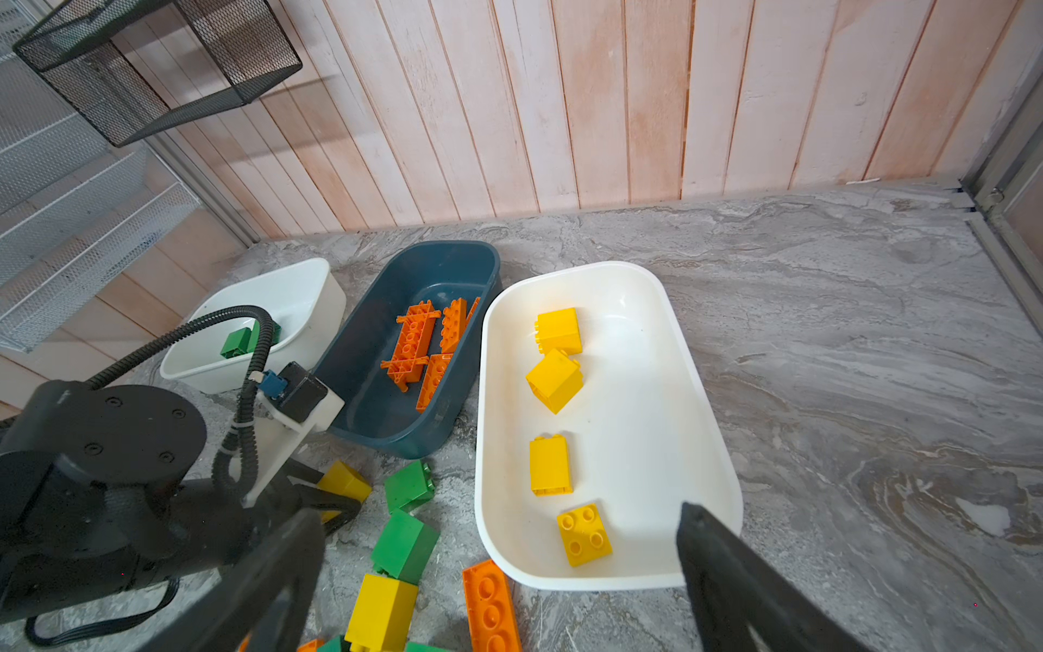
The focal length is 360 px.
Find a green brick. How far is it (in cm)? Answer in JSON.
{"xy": [407, 539], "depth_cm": 28.6}
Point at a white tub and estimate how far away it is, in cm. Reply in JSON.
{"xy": [639, 424], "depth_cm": 31.2}
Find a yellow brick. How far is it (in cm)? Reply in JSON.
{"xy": [548, 451], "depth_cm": 30.7}
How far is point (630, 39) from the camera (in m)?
0.40
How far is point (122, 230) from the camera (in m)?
0.61
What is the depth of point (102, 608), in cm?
37.2
